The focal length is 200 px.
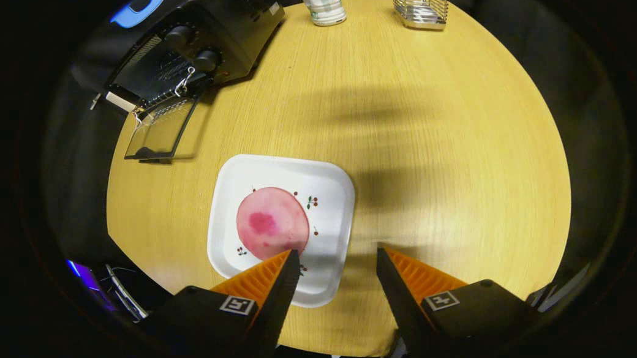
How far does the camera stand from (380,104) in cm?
19.5

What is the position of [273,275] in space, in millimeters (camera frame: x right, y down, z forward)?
(-30, 70, 112)

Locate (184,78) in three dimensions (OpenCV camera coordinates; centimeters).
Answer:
(-21.6, -17.5, 22.0)

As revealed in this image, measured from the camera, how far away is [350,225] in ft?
0.586

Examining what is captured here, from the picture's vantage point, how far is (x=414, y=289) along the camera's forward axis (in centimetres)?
8.2

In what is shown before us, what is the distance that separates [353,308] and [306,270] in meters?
0.072

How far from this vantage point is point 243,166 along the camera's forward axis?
0.224 m

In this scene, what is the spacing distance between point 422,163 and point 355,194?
0.074 m

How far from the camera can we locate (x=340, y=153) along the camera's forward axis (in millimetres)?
202

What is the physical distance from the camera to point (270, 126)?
0.771 ft

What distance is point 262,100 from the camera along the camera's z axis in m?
0.249

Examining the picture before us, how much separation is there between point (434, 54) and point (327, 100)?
0.170m

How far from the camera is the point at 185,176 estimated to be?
27.0 cm

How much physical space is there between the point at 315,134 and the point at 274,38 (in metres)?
0.267

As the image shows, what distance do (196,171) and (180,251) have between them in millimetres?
154

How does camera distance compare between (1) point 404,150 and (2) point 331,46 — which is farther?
(2) point 331,46

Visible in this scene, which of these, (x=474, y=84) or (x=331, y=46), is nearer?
(x=474, y=84)

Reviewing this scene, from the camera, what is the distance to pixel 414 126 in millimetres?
180

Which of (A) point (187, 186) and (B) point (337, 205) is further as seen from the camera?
(A) point (187, 186)

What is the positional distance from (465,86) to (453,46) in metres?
0.100

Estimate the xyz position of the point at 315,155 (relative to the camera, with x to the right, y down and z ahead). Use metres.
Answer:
(-0.003, -0.028, 0.209)
